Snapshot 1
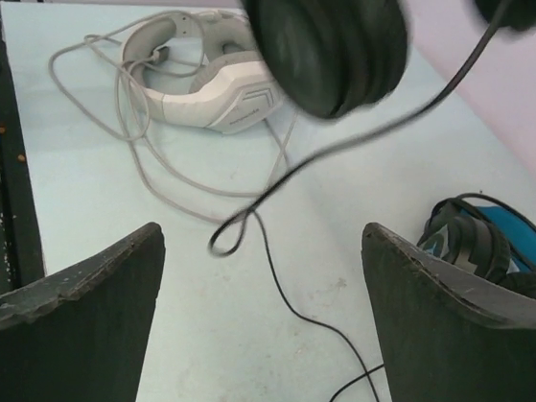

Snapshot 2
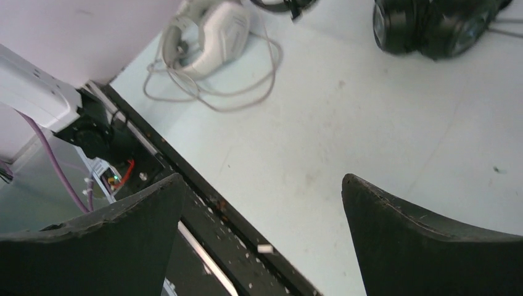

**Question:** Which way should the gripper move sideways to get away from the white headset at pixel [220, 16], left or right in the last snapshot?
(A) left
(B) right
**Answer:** B

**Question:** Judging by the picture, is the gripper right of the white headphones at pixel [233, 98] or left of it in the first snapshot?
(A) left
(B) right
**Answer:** B

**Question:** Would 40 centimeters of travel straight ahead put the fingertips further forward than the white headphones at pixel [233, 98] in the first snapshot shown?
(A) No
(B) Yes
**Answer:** B

